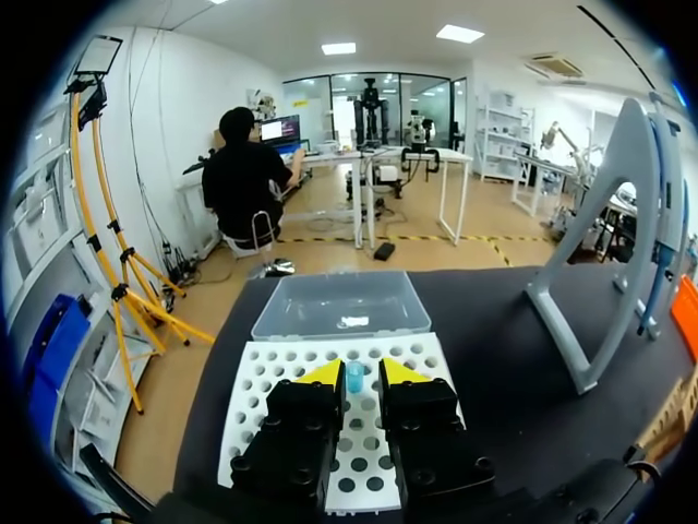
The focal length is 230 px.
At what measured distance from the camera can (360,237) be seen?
1802 mm

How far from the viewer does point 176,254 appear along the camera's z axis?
5.364 ft

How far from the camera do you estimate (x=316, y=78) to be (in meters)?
3.827

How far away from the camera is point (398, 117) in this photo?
4423 mm

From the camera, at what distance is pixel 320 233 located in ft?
6.851

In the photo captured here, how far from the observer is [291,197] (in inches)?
120.70

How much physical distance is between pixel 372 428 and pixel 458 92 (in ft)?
19.561

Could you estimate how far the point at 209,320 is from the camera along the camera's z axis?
4.115 ft

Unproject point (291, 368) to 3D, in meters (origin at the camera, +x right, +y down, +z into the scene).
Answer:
(-0.041, 0.056, 0.126)

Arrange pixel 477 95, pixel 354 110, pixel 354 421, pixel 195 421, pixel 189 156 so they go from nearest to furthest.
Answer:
pixel 354 421 < pixel 195 421 < pixel 189 156 < pixel 354 110 < pixel 477 95

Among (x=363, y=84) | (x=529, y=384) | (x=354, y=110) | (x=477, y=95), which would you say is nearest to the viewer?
(x=529, y=384)

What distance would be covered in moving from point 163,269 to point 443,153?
2503mm

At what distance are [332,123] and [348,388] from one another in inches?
224.13

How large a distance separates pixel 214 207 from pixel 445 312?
1.333m

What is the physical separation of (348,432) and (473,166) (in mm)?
4869

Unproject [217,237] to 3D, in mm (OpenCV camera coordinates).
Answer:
(-1499, -378, 2074)

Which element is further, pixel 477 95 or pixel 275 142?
pixel 477 95

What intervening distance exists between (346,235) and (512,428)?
197.6cm

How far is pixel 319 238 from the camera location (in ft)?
6.607

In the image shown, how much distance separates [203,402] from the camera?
0.505ft

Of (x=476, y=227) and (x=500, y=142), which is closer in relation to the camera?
(x=476, y=227)

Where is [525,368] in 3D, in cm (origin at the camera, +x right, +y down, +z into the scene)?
(16.2, 9.4, 17.3)

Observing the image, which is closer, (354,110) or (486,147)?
(354,110)
